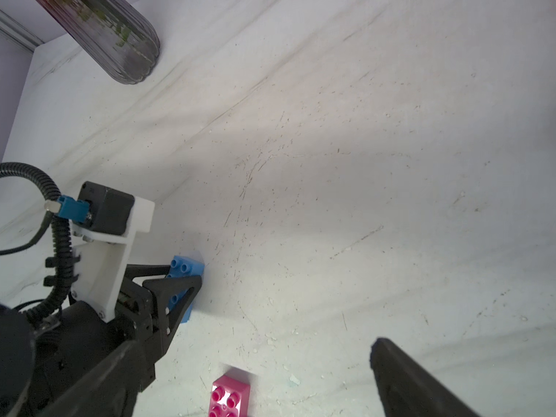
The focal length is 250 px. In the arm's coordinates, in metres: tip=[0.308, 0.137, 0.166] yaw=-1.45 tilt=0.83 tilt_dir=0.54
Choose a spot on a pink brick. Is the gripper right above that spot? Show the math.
Pink brick: pixel (227, 415)
Going straight down, the gripper lands at: (320, 316)
Offset right in the image ≈ -0.085 m
Offset up in the image ≈ -0.081 m
Image right, in the arm's axes = (cos(yaw), sin(yaw)) = (cos(-1.45), sin(-1.45)) = (0.121, -0.993)
Image up, in the arm's axes = (-sin(yaw), cos(yaw)) = (0.993, 0.121)
Move = offset right * image right + offset up * image up = -0.085 * (0.121, -0.993) + (-0.081) * (0.993, 0.121) = (-0.091, 0.075) m
Target = tip + move = (0.308, 0.137) + (-0.091, 0.075) = (0.217, 0.212) m
Length of the move = sqrt((-0.091)^2 + 0.075^2) = 0.118 m
Lined up (within 0.02 m)? 0.118 >= 0.02, so no
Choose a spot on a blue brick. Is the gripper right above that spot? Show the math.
Blue brick: pixel (183, 266)
Going straight down, the gripper lands at: (320, 316)
Offset right in the image ≈ -0.148 m
Offset up in the image ≈ 0.044 m
Image right, in the arm's axes = (cos(yaw), sin(yaw)) = (cos(-1.45), sin(-1.45)) = (0.121, -0.993)
Image up, in the arm's axes = (-sin(yaw), cos(yaw)) = (0.993, 0.121)
Move = offset right * image right + offset up * image up = -0.148 * (0.121, -0.993) + 0.044 * (0.993, 0.121) = (0.026, 0.152) m
Target = tip + move = (0.308, 0.137) + (0.026, 0.152) = (0.334, 0.289) m
Length of the move = sqrt(0.026^2 + 0.152^2) = 0.154 m
Lined up (within 0.02 m)? 0.154 >= 0.02, so no
